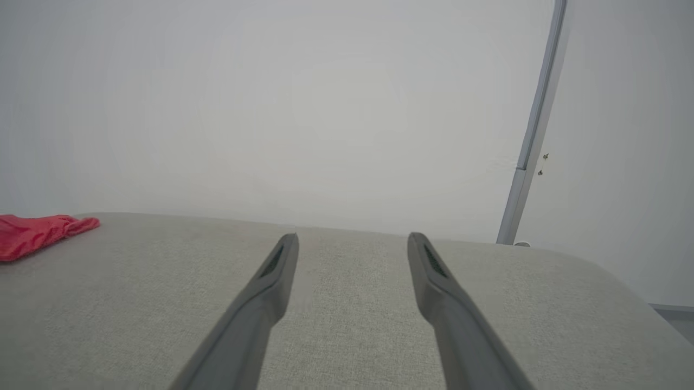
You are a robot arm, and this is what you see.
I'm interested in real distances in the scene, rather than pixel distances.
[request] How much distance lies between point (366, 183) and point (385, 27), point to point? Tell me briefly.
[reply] Straight line: 31.4 centimetres.
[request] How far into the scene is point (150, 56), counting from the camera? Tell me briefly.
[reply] Estimated at 58.8 centimetres.
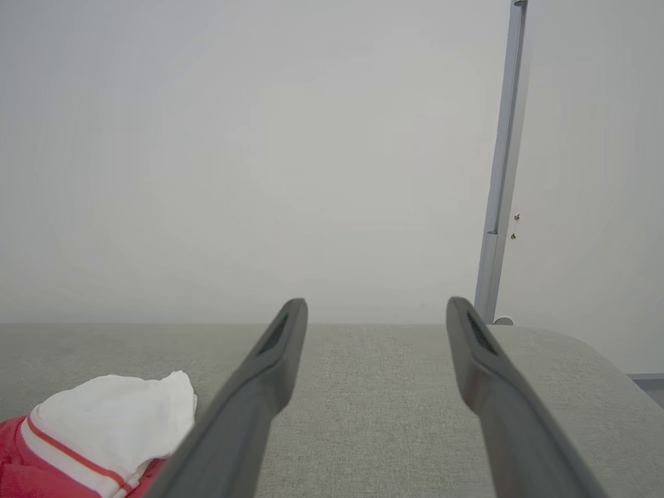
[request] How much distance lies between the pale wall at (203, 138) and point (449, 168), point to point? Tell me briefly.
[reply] Straight line: 41.6 centimetres.
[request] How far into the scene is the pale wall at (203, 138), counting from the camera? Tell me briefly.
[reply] Estimated at 60.2 centimetres.
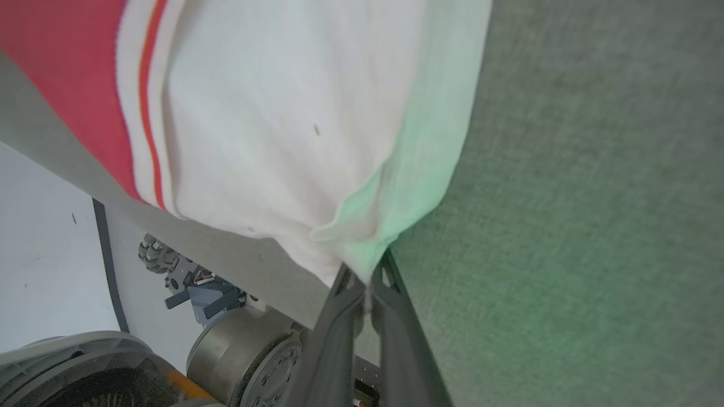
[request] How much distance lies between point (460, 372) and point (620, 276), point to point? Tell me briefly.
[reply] Straight line: 7.5 centimetres.
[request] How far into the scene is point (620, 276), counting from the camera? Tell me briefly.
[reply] Estimated at 8.2 centimetres.
